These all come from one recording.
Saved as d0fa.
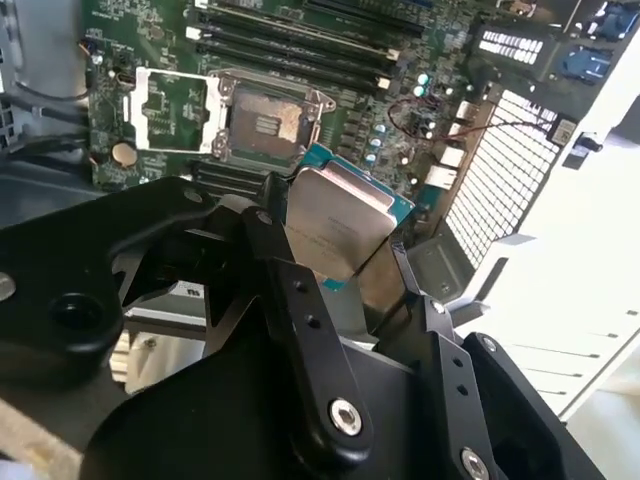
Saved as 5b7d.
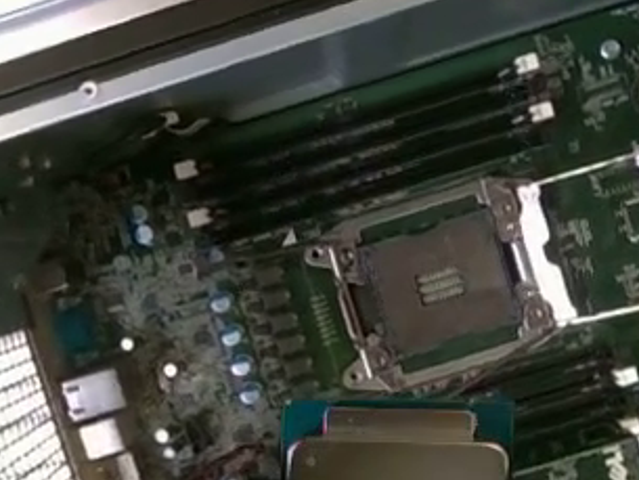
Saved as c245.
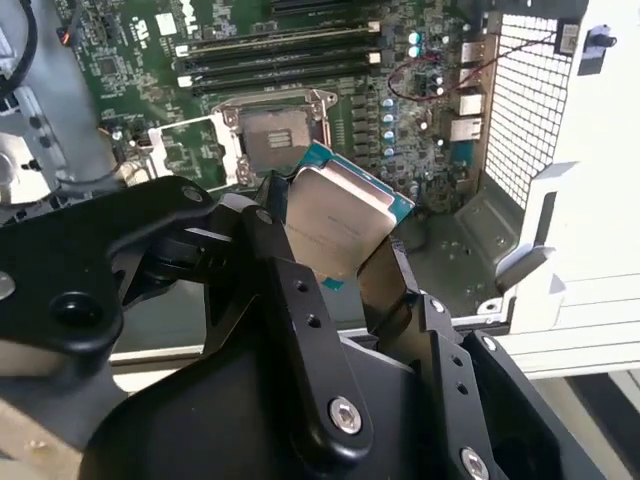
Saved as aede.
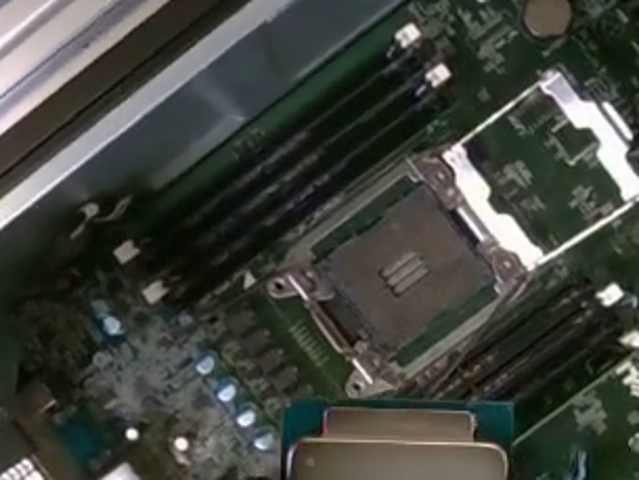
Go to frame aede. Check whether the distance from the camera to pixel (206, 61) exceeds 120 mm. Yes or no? yes
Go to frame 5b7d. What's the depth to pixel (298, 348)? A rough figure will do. 354 mm
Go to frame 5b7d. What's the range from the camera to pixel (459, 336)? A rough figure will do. 355 mm
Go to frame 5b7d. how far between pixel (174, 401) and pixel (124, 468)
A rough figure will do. 35 mm
